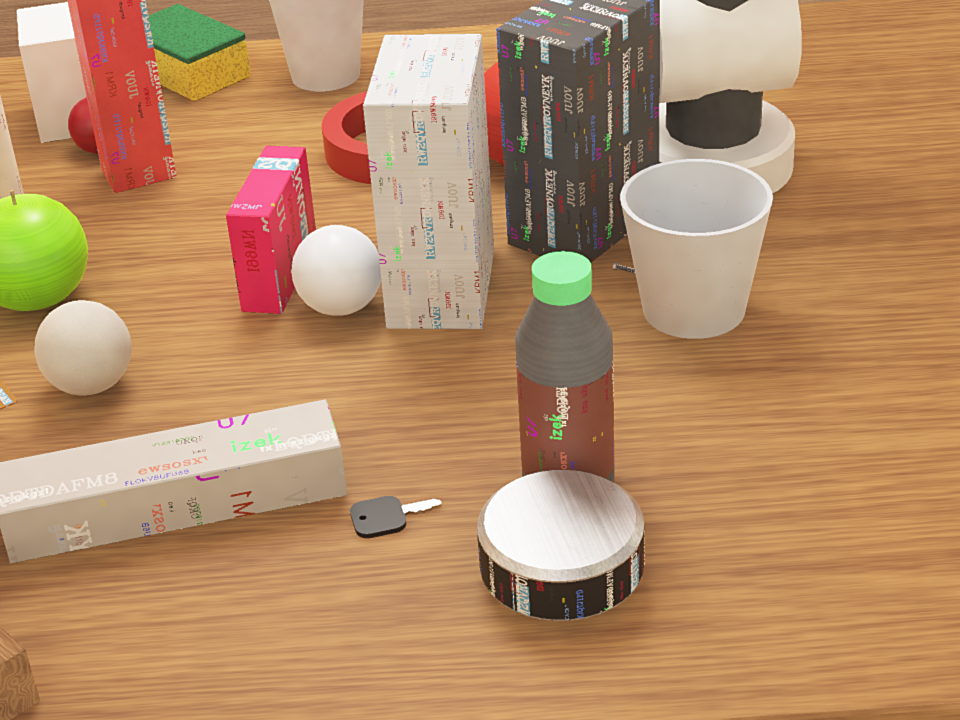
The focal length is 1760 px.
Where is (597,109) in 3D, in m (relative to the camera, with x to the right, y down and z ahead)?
(0.073, -0.156, 1.092)

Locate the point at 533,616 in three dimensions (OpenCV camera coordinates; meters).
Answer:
(0.027, 0.128, 0.878)

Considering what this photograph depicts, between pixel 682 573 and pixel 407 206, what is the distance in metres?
0.29

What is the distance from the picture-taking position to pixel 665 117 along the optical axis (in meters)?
1.23

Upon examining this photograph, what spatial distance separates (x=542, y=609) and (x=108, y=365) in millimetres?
320

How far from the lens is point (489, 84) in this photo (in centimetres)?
121.6

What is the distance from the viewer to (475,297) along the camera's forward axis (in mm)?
1080

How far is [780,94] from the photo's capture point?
1.33 metres

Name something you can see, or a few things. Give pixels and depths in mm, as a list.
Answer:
- bottle (565, 372): 894 mm
- ball (336, 270): 1078 mm

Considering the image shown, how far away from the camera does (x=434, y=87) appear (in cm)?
102.1

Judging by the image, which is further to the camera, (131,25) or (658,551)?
(131,25)

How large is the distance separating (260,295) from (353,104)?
0.24 m

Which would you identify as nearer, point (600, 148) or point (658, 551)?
point (658, 551)

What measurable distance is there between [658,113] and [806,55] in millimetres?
273

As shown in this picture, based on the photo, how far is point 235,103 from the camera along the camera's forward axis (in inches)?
53.69

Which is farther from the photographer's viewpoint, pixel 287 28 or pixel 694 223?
pixel 287 28

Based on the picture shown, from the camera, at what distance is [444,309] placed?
3.568 feet

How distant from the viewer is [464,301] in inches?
42.62
